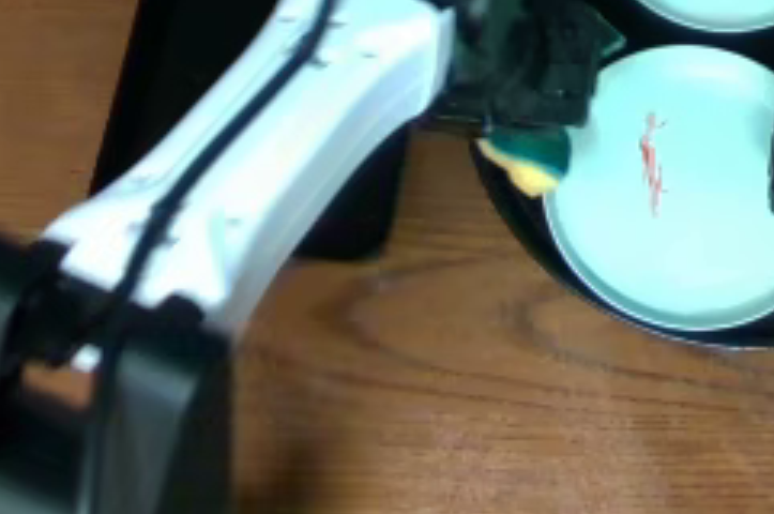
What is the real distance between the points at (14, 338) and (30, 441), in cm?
3.6
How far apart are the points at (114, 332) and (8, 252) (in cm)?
4.2
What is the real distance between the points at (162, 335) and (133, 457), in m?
0.037
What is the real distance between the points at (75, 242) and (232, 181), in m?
0.054
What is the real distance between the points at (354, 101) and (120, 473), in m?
0.154
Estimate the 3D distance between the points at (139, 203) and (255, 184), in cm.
3.7
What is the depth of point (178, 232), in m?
0.464
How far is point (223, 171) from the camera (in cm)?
48.5
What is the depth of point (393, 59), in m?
0.546
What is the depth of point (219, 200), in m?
0.476
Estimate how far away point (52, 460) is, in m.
0.462
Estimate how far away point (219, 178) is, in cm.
48.3
